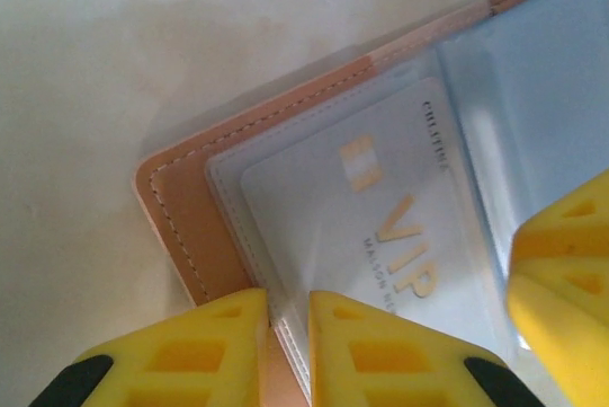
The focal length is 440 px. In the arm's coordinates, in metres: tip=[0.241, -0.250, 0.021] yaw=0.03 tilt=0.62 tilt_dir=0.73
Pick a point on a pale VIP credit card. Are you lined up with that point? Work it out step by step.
Pale VIP credit card: pixel (357, 205)
Going straight down, the gripper lands at: (287, 311)
Gap right in the image ≈ 0.017 m
Gap up in the image ≈ 0.022 m
Image right, in the arm's axes = (cos(yaw), sin(yaw)) = (cos(0.03), sin(0.03)) = (1.000, 0.030)
Image up, in the arm's axes = (-sin(yaw), cos(yaw)) = (-0.030, 1.000)
Move = gap right × image right + gap up × image up = 0.017 × (1.000, 0.030) + 0.022 × (-0.030, 1.000) = (0.016, 0.023) m
Target = tip + move = (0.241, -0.250) + (0.016, 0.023) = (0.257, -0.227) m
Distance to move = √(0.016² + 0.023²) = 0.028 m
Lined up (within 0.02 m)? 0.028 ≥ 0.02, so no
